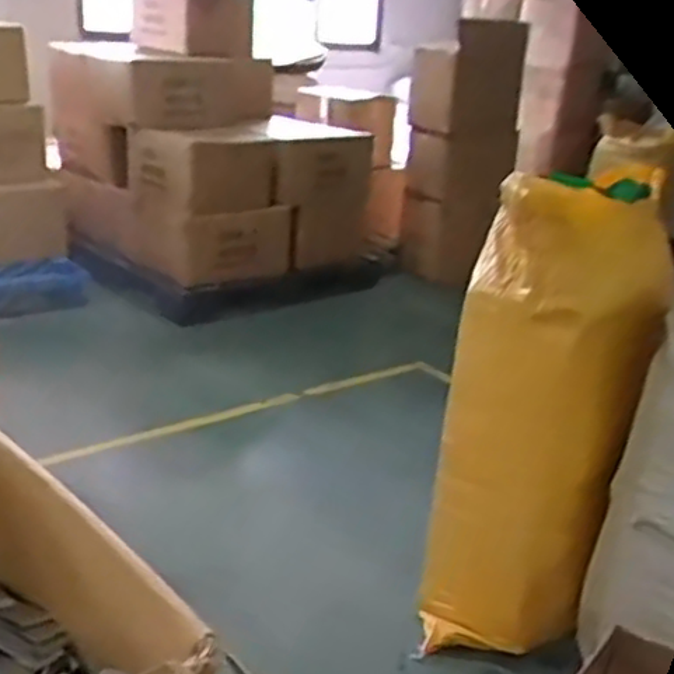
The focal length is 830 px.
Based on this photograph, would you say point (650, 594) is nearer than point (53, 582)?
No

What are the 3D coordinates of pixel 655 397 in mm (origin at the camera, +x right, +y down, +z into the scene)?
(483, 92, 1275)

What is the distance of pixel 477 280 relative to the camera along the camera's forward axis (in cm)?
139.3

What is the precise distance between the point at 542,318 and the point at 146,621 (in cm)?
81.8

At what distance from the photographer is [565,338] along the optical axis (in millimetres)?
1359

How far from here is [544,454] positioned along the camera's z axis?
1.46 m

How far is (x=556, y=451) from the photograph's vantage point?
1.46 metres

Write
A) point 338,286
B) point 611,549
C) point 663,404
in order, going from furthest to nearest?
point 338,286
point 611,549
point 663,404

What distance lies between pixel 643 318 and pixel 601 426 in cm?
20.5

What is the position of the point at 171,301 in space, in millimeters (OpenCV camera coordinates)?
(-578, -122, 2901)

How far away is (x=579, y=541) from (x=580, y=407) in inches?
10.63

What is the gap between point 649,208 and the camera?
143.0 centimetres

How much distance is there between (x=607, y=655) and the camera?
1316mm

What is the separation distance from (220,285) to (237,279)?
7.0cm

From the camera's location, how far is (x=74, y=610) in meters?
0.92

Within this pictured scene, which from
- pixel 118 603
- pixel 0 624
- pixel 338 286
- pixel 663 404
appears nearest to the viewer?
pixel 118 603

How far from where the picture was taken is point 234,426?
2.14 m

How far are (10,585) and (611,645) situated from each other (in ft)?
3.00

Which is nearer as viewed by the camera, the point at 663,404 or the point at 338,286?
the point at 663,404

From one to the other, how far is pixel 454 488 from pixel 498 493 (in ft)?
0.26

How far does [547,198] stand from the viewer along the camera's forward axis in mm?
1314

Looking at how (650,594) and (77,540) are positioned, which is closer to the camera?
(77,540)

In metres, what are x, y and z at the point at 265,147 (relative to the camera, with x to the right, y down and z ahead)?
(-0.225, -0.594, 2.626)
